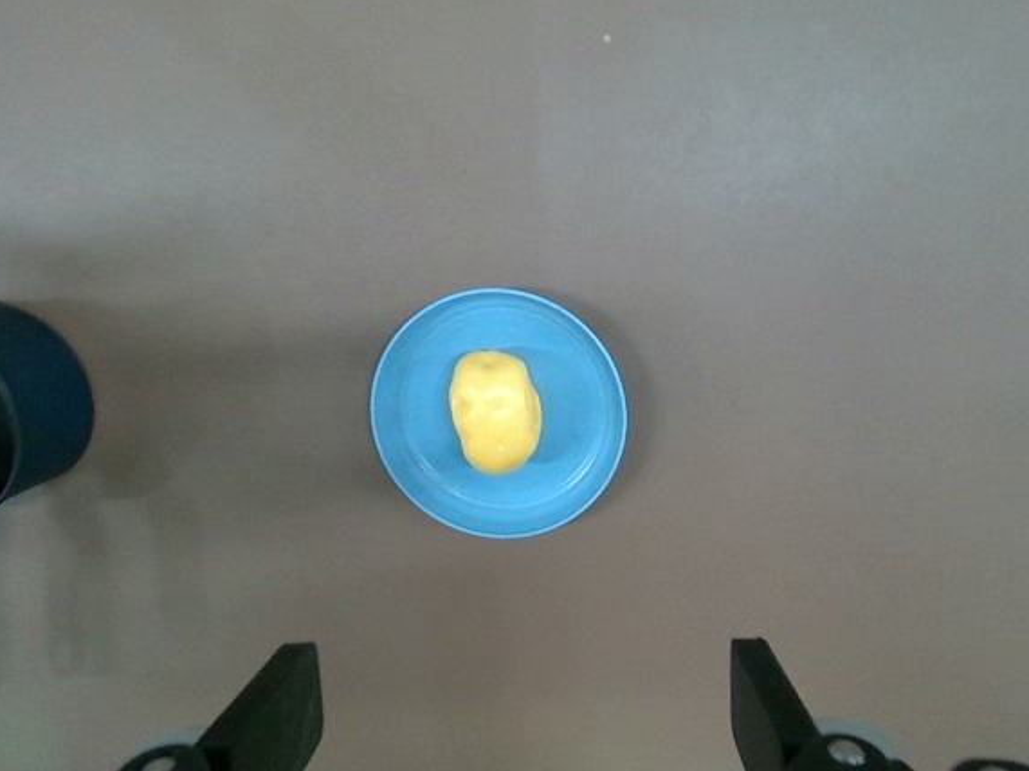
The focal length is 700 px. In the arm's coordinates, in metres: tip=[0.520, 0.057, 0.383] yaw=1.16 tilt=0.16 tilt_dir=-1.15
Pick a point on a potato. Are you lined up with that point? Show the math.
Potato: at (494, 411)
Where the gripper would land: (604, 366)
Gap right in the image ≈ -0.074 m
Gap up in the image ≈ -0.025 m
Image right, in the arm's axes = (cos(yaw), sin(yaw)) = (cos(1.16), sin(1.16)) = (0.399, 0.917)
Image up, in the arm's axes = (-sin(yaw), cos(yaw)) = (-0.917, 0.399)
Move = gap right × image right + gap up × image up = -0.074 × (0.399, 0.917) + (-0.025) × (-0.917, 0.399) = (-0.007, -0.078) m
Target = tip + move = (0.520, 0.057) + (-0.007, -0.078) = (0.513, -0.021) m
Distance to move = √((-0.007)² + (-0.078)²) = 0.078 m
Lined up (within 0.02 m)? 0.078 ≥ 0.02, so no
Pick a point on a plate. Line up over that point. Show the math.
Plate: at (575, 453)
Where the gripper would land: (604, 366)
Gap right in the image ≈ -0.023 m
Gap up in the image ≈ -0.071 m
Image right, in the arm's axes = (cos(yaw), sin(yaw)) = (cos(1.16), sin(1.16)) = (0.399, 0.917)
Image up, in the arm's axes = (-sin(yaw), cos(yaw)) = (-0.917, 0.399)
Move = gap right × image right + gap up × image up = -0.023 × (0.399, 0.917) + (-0.071) × (-0.917, 0.399) = (0.056, -0.049) m
Target = tip + move = (0.520, 0.057) + (0.056, -0.049) = (0.576, 0.008) m
Distance to move = √(0.056² + (-0.049)²) = 0.074 m
Lined up to begin with (within 0.02 m)? 0.074 ≥ 0.02, so no
